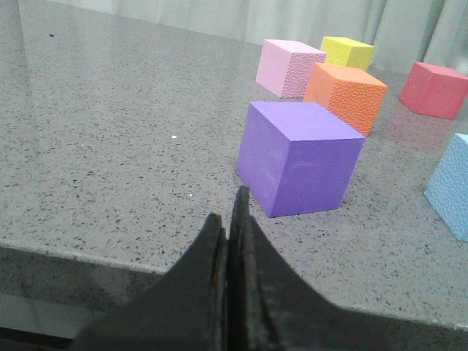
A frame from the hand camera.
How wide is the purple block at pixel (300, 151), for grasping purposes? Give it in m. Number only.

0.082

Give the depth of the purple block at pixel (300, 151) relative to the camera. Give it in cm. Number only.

22.1

